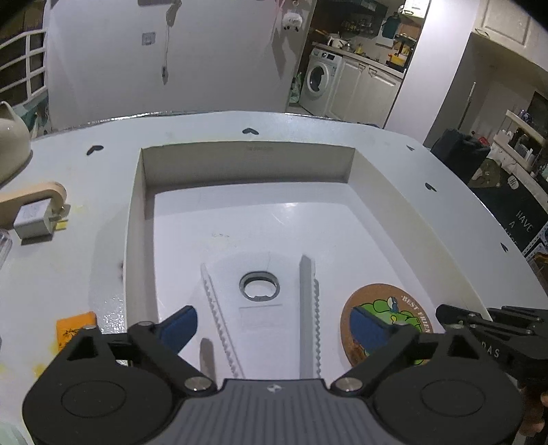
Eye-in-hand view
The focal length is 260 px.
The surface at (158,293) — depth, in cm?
The depth is 18.2 cm.
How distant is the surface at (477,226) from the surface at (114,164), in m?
That's roughly 0.620 m.
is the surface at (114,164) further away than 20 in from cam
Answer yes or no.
no
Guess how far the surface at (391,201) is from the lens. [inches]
Somewhere near 10.9 in.
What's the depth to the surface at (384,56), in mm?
Estimated at 1953 mm.
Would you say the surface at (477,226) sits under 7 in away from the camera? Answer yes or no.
no
